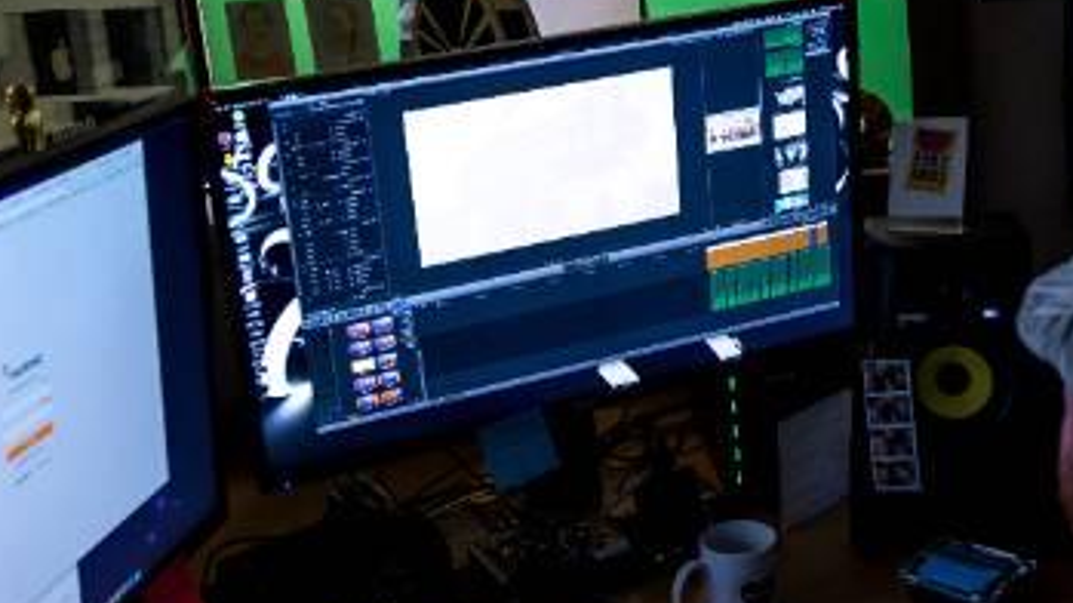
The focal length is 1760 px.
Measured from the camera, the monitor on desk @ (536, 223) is five feet away.
